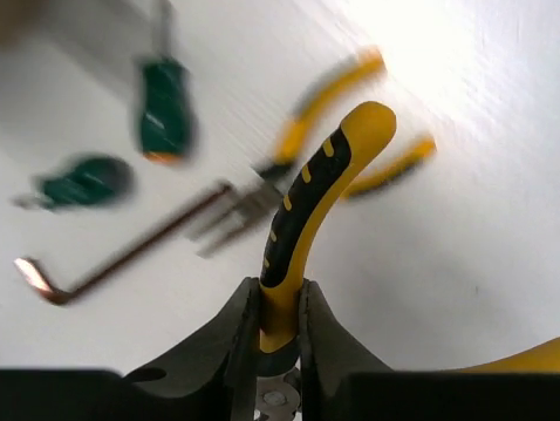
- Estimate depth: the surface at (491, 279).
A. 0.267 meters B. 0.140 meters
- A
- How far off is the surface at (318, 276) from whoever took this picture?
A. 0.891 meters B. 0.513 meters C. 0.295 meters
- C
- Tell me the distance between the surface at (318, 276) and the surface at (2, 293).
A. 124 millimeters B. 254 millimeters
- B
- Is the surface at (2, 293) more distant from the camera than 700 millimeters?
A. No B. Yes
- A
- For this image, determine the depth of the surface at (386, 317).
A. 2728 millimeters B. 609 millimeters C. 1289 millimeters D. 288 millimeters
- D
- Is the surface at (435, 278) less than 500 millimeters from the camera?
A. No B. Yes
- B
